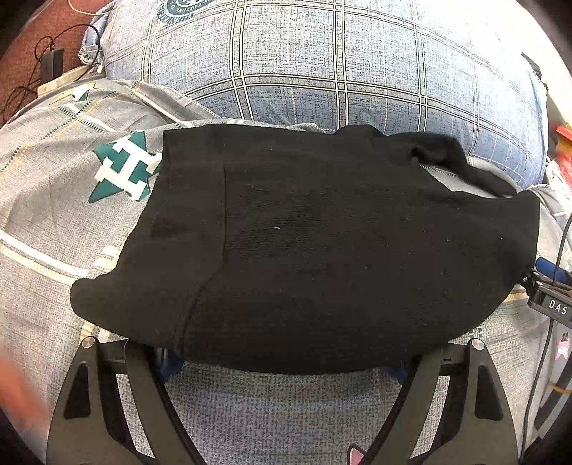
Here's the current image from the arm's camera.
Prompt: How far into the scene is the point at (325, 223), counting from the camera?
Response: Approximately 140mm

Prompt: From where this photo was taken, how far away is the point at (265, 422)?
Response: Approximately 72mm

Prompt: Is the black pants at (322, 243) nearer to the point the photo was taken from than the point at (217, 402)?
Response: No

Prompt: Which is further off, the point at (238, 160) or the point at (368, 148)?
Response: The point at (368, 148)

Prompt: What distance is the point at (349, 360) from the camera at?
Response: Approximately 64mm

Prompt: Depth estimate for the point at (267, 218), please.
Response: Approximately 140mm

